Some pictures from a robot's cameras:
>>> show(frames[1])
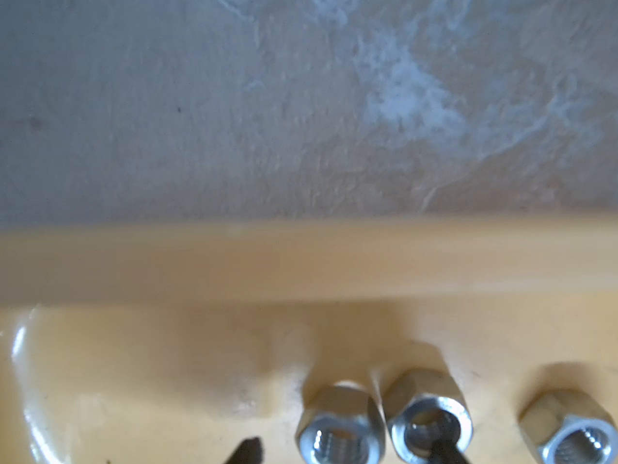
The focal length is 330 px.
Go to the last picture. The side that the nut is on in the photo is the right.
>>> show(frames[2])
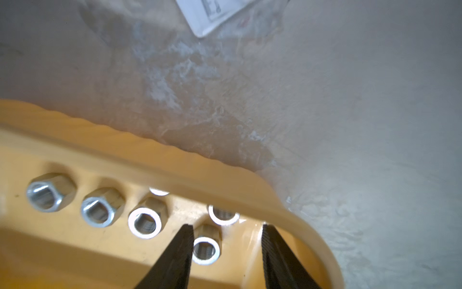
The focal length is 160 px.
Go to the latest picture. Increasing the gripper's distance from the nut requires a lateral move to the right.
